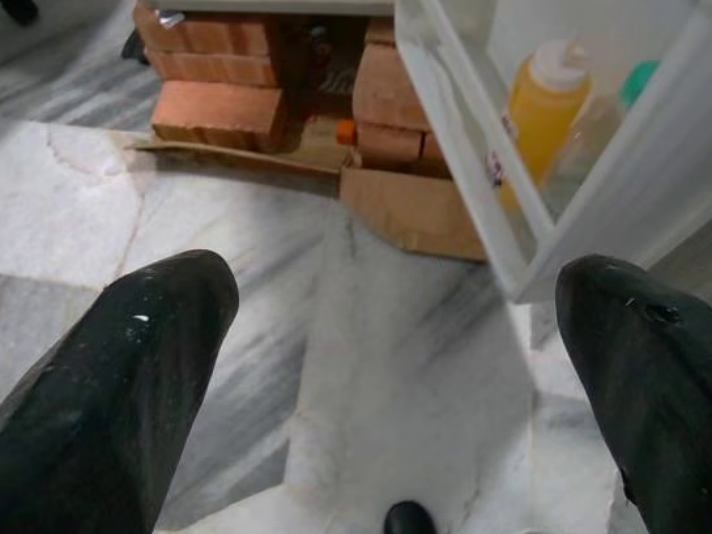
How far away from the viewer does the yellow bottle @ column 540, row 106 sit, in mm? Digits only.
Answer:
400
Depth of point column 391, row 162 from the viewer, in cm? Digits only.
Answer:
80.0
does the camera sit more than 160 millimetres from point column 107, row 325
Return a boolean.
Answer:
False
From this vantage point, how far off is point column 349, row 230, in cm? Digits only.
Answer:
84.0
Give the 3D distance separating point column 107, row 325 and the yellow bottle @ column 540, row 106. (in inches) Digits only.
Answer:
15.6
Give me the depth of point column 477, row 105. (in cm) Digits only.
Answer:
41.3
